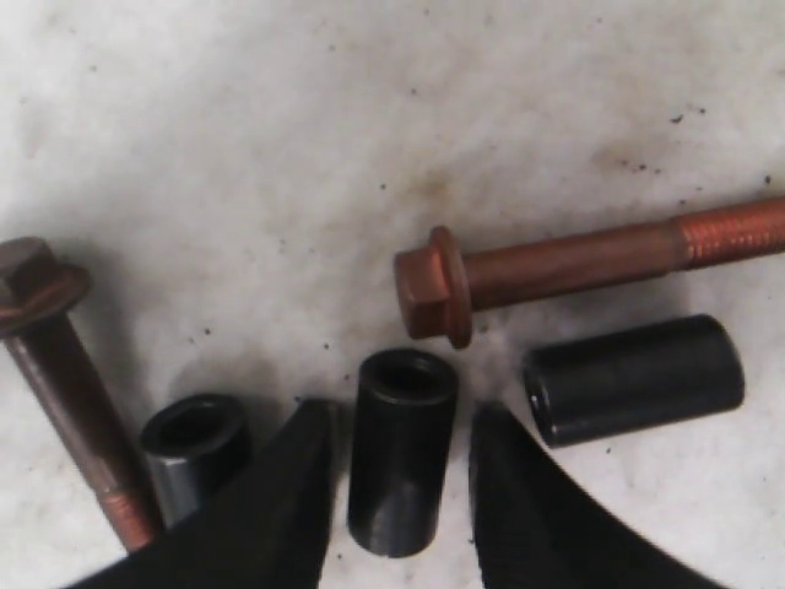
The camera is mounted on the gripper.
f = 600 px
Q: How long is the black sleeve at its longest point?
A: 8.6 cm B: 5.8 cm C: 12.6 cm D: 3.9 cm
A: D: 3.9 cm
Q: the black sleeve broader than 4 cm
A: Yes B: No
A: B: No
